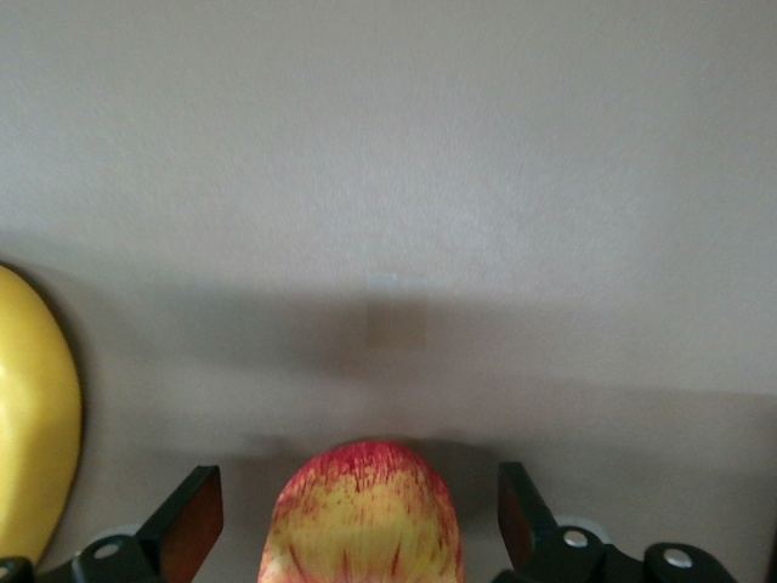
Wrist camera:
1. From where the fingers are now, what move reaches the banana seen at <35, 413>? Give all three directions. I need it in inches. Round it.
5 to the left, 1 up, 0 forward
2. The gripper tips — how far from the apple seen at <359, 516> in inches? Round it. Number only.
1
